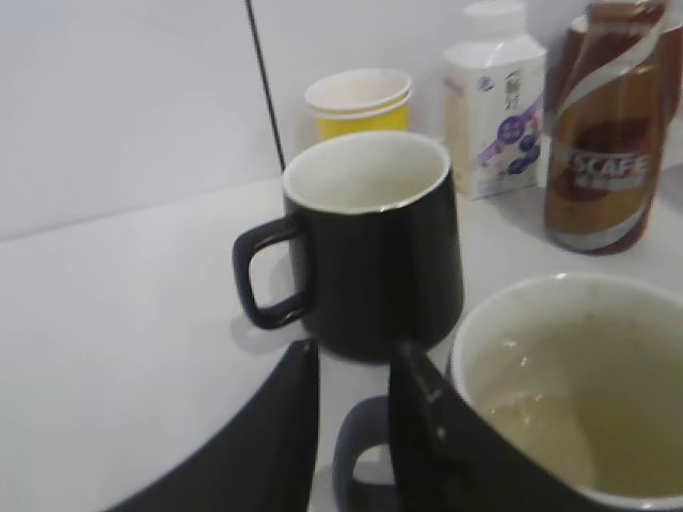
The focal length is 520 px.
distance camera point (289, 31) 39.7 centimeters.
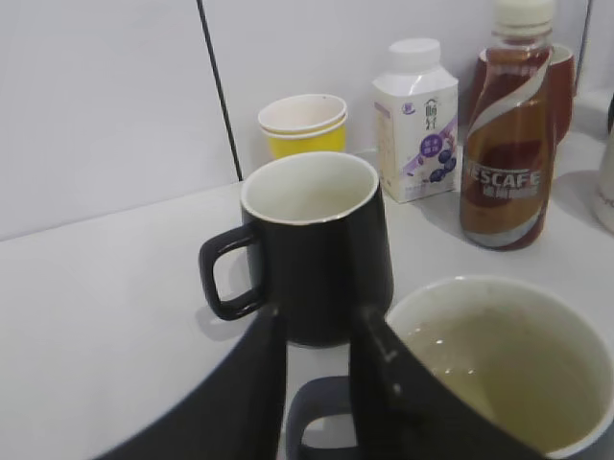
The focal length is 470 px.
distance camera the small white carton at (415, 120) 36.7 centimeters.
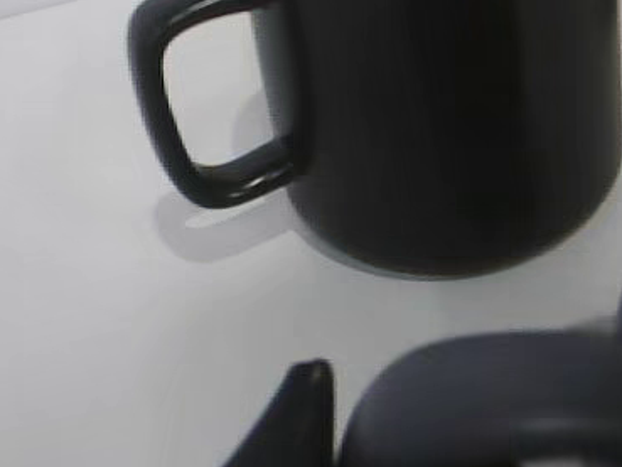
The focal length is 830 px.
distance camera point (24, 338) 20.9 centimeters.
